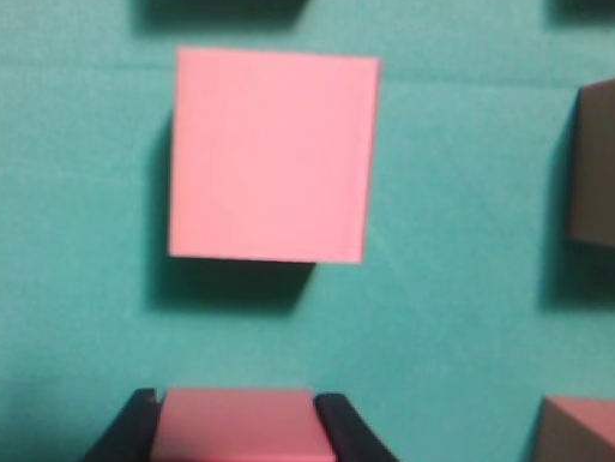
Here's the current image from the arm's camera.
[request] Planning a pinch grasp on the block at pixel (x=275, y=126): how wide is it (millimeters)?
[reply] 30 millimeters
